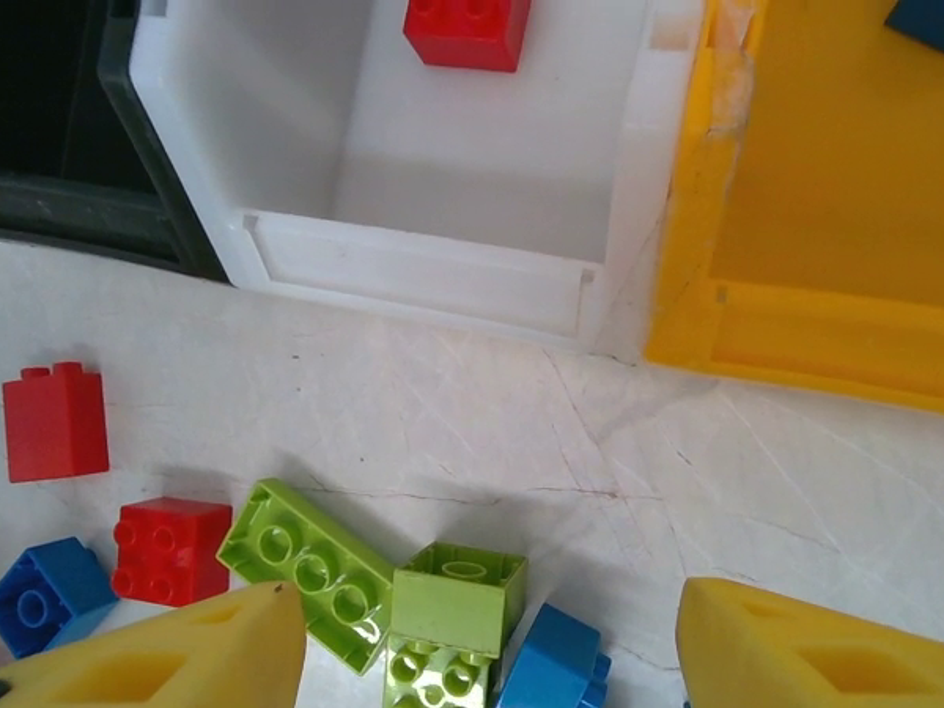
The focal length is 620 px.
**Question:** To pan the camera from the small blue brick at (x=54, y=597) toward the green brick at (x=457, y=593), which way should it turn, left or right?
a. right
b. left
**Answer:** a.

**Question:** Supposing the image were spun a quarter turn twice, would the small blue brick at (x=54, y=597) lie to the left or right of the green brick at (x=457, y=593)?
a. left
b. right
**Answer:** b.

